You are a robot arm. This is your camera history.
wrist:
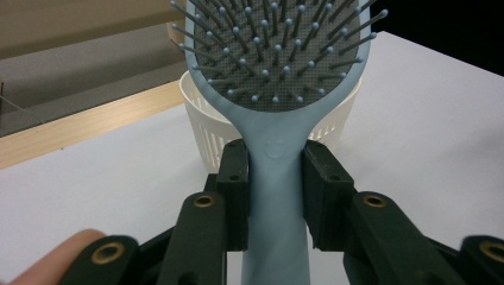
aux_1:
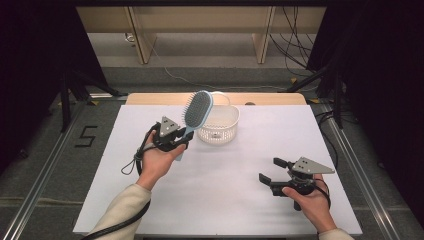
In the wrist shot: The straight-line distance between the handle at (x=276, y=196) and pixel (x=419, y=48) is 21.3 in.
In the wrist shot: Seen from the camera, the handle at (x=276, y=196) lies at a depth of 3.6 in.
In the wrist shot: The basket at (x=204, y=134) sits 8.5 in from the camera.
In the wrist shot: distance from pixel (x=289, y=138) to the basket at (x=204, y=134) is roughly 5.3 in
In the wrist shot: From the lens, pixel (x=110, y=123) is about 14.7 in away.
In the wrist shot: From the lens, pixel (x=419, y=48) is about 19.1 in away.
